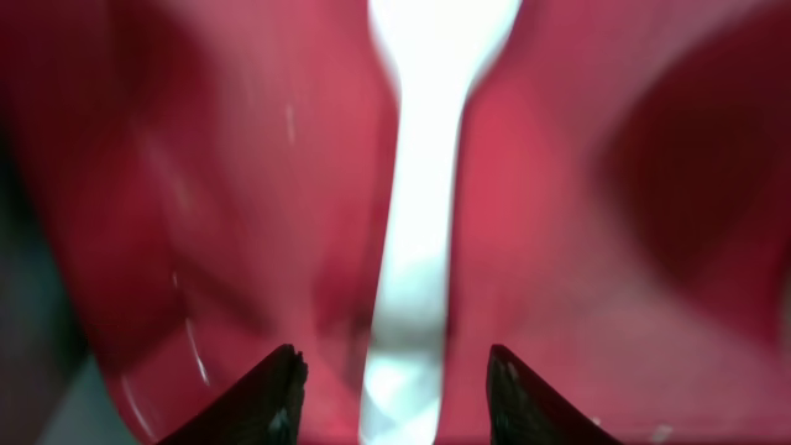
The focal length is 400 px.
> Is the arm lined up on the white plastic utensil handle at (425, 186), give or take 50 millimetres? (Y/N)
Y
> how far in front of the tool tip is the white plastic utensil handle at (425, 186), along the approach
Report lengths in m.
0.016 metres
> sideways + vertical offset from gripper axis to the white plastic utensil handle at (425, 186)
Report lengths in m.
0.008 metres to the right, then 0.039 metres up
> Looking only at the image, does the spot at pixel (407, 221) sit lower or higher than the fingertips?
higher
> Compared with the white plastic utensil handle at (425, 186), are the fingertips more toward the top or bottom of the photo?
bottom
